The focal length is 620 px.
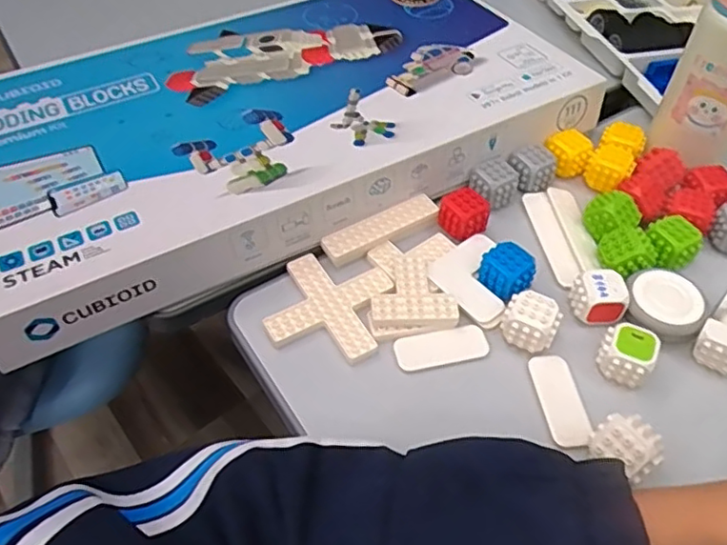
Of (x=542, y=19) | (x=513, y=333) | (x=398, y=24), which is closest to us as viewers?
(x=513, y=333)

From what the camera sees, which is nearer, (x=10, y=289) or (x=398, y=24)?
(x=10, y=289)

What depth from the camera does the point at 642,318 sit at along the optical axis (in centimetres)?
44.5

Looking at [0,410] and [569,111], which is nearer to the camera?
[569,111]

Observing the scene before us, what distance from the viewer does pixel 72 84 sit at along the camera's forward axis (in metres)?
0.543

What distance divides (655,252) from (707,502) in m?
0.252

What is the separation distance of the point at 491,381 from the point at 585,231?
0.554 feet

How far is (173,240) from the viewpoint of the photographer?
42.2 centimetres

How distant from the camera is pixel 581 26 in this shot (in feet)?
2.337

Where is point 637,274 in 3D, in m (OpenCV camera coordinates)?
(0.207, 0.002, 0.468)

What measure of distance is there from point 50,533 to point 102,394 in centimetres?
50.0

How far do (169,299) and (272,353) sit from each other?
8.7 centimetres

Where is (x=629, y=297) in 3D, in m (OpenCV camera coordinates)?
(0.191, 0.018, 0.446)

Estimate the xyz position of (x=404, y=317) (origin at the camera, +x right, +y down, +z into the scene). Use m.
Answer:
(0.030, 0.033, 0.448)

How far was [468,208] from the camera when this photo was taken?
498mm

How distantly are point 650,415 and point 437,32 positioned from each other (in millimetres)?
415

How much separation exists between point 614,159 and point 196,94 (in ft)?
1.230

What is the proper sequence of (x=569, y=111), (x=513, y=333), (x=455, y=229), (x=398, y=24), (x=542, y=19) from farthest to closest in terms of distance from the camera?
(x=542, y=19), (x=398, y=24), (x=569, y=111), (x=455, y=229), (x=513, y=333)

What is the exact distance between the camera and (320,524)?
1.000ft

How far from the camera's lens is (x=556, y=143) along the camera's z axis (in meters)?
0.555

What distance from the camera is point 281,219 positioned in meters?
0.461

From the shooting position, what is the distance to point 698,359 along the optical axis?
17.31 inches

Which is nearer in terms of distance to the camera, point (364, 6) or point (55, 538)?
point (55, 538)
